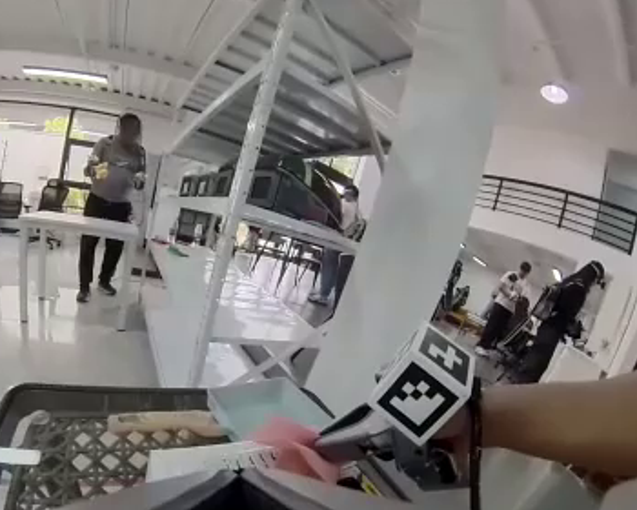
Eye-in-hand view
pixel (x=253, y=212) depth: 0.775 metres
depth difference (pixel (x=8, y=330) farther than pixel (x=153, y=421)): 0.744 metres
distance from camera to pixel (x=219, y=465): 0.213 metres
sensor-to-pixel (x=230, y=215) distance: 0.717 metres
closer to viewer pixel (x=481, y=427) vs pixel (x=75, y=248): pixel (x=481, y=427)
